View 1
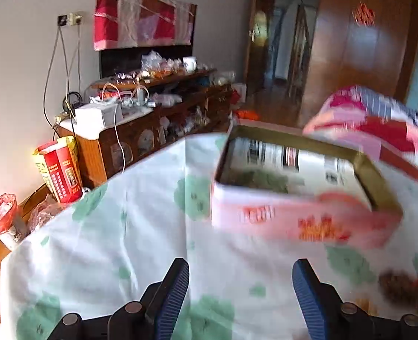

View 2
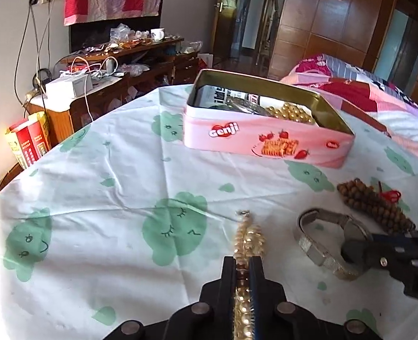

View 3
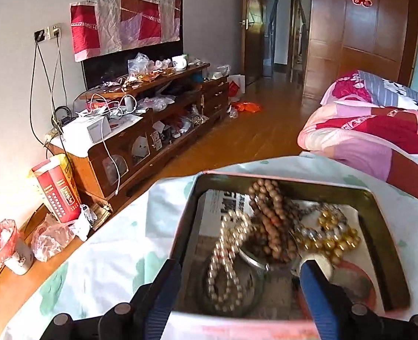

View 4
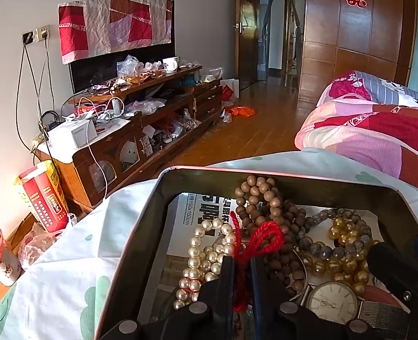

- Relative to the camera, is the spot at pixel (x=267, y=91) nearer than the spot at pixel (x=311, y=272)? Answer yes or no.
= No.
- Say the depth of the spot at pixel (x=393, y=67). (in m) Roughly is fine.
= 1.8
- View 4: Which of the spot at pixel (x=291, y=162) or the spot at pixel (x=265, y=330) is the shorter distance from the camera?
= spot at pixel (x=265, y=330)
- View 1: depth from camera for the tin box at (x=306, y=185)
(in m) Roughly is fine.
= 0.3
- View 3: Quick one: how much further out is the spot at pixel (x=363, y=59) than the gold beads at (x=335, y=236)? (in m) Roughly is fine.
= 1.9
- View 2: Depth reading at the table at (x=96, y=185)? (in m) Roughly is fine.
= 0.2
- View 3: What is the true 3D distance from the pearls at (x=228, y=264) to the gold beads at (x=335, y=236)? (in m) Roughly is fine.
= 0.1
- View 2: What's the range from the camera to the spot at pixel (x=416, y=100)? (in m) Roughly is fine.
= 1.9
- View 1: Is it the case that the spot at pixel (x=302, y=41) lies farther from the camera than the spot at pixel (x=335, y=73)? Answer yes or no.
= Yes.
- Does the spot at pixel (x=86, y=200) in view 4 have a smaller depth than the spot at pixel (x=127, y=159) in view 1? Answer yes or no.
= Yes.
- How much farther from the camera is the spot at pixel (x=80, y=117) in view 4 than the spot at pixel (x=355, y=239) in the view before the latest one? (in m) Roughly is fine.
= 0.9
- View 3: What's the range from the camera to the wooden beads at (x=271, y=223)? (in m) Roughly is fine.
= 0.2
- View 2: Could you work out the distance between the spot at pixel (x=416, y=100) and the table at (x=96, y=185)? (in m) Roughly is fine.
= 3.4
